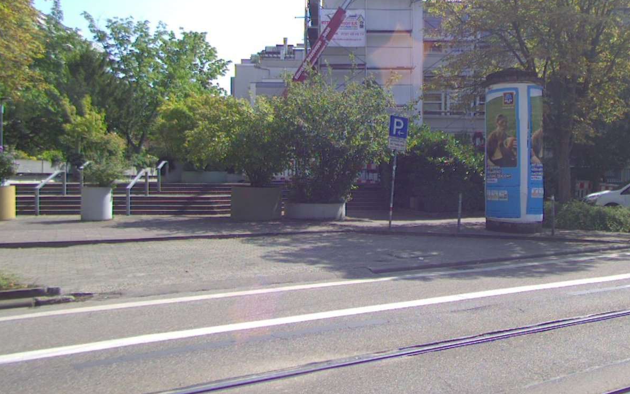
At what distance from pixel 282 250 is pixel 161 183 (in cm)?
1235

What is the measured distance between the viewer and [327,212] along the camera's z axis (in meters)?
17.2

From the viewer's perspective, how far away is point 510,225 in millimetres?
13679

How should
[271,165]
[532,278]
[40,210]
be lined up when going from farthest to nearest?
[40,210] > [271,165] > [532,278]

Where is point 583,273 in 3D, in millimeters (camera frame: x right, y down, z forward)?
(4509, 1233, 8567)

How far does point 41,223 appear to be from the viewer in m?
15.3

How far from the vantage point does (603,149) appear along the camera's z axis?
21.5m

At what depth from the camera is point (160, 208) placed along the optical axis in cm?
1883

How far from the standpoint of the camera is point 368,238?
1303 centimetres

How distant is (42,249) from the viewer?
11.3 metres

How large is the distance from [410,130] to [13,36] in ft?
46.3

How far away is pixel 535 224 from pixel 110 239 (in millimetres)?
10582

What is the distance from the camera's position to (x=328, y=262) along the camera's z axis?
965 cm

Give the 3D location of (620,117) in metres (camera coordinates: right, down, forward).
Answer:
(12.89, -3.23, 21.13)

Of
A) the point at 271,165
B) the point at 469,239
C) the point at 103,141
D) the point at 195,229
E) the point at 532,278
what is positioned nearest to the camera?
the point at 532,278

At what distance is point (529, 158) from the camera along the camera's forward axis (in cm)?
1360

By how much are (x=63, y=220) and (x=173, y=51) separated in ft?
97.3

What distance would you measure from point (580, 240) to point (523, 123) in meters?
3.21

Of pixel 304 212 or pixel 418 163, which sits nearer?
pixel 304 212

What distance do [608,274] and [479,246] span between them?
3.56m

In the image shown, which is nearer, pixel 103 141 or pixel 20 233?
pixel 20 233

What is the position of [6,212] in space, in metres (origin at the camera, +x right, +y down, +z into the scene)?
(-9.15, 0.43, 16.31)

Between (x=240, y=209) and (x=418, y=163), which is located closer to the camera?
(x=240, y=209)
